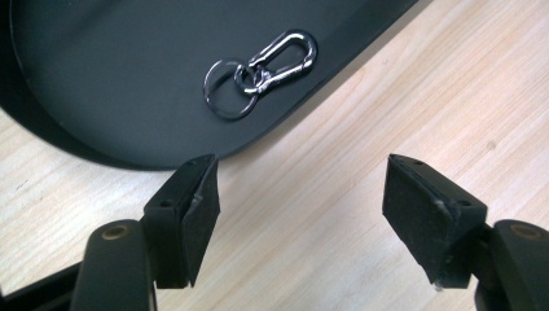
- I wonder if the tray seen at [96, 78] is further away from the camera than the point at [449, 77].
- No
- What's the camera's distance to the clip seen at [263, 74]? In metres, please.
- 0.152 m
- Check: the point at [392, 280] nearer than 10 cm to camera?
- No
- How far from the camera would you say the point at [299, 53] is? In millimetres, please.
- 156 mm
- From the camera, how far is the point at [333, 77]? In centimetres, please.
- 16.0 cm
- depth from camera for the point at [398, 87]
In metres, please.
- 0.165 m
